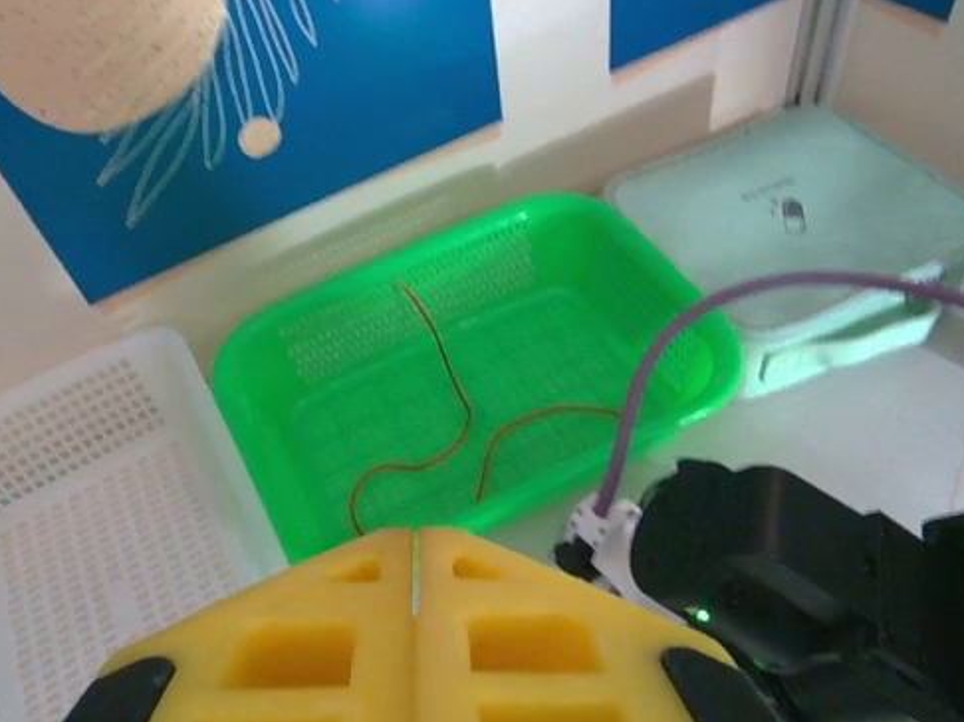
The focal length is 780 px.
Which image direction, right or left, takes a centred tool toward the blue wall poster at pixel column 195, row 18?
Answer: left
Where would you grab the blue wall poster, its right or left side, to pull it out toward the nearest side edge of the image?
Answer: left
